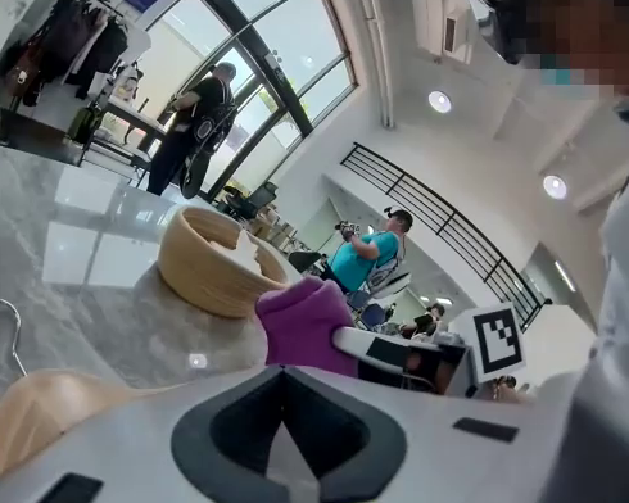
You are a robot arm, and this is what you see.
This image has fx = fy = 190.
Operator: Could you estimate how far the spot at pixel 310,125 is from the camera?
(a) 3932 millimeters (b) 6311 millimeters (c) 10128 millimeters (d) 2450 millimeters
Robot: (a) 3932 millimeters
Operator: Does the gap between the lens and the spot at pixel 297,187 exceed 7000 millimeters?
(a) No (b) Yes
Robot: (a) No
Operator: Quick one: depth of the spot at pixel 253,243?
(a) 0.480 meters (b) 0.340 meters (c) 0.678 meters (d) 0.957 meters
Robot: (b) 0.340 meters
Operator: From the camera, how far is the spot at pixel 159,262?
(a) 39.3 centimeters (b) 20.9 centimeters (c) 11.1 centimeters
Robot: (b) 20.9 centimeters
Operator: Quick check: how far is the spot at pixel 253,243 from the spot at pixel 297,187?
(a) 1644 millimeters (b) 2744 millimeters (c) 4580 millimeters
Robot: (c) 4580 millimeters
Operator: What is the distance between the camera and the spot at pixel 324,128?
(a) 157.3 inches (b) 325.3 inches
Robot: (a) 157.3 inches
